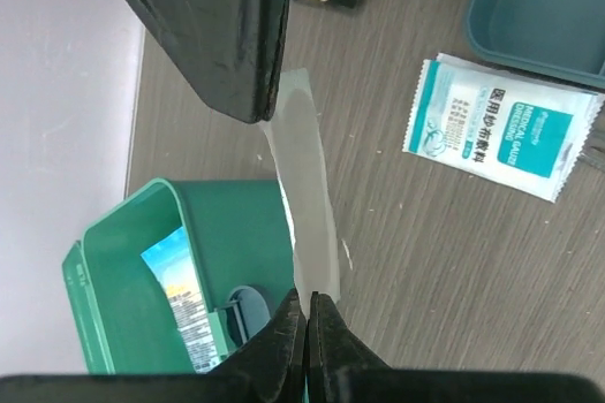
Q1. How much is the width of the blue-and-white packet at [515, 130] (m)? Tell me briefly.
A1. The blue-and-white packet at [515, 130] has a width of 0.059m.

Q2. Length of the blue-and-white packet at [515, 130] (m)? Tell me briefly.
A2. The longest measurement of the blue-and-white packet at [515, 130] is around 0.103m.

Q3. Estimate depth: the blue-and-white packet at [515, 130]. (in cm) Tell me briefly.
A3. The blue-and-white packet at [515, 130] appears at a camera distance of 25.3cm.

